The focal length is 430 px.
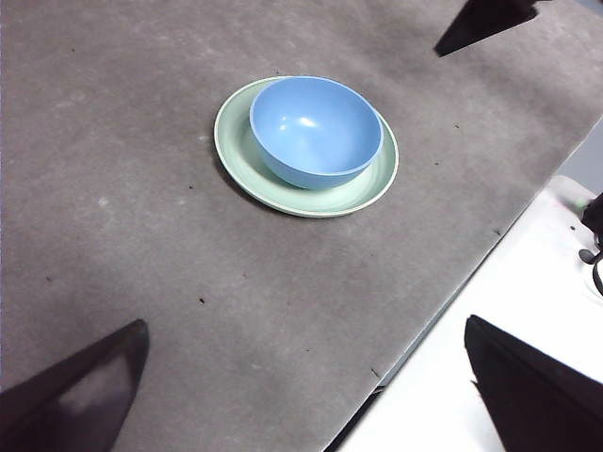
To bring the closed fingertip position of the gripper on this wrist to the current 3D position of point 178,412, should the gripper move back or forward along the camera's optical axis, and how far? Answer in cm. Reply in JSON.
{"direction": "forward", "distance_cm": 19.4}

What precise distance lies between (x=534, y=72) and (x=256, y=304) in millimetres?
591

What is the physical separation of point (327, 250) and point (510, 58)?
1.629ft

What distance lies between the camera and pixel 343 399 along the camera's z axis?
0.344 metres

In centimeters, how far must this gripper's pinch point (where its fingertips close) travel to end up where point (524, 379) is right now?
5.5

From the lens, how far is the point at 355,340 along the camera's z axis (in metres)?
0.374

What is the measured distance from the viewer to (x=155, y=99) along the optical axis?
0.488 m

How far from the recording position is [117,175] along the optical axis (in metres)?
0.421

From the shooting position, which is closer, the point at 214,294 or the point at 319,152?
the point at 214,294

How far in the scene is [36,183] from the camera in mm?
400

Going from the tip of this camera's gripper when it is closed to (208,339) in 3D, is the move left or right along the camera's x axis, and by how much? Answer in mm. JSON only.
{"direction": "left", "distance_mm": 83}

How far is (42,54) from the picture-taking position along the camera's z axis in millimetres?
494

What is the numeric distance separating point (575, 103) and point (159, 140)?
605mm

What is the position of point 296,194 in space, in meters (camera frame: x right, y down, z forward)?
(-0.013, -0.033, 0.444)

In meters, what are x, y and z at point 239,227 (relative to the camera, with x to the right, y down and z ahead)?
(-0.067, 0.001, 0.414)

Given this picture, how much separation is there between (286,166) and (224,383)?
0.197m

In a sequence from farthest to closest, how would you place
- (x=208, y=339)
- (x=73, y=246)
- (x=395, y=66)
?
1. (x=395, y=66)
2. (x=73, y=246)
3. (x=208, y=339)

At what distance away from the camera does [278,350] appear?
356 millimetres

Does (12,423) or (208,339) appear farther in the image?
(208,339)

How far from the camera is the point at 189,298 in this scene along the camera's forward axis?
1.200ft

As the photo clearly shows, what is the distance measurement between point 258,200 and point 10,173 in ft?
0.756

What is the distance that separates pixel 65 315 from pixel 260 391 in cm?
16.5

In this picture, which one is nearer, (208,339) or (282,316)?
(208,339)

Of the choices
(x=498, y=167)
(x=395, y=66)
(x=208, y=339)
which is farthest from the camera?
(x=395, y=66)

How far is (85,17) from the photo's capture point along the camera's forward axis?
1.781 ft

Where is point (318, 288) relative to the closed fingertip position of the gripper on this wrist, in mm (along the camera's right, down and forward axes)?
(9, 28, 272)

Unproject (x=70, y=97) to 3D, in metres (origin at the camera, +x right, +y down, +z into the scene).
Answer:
(-0.258, -0.140, 0.465)
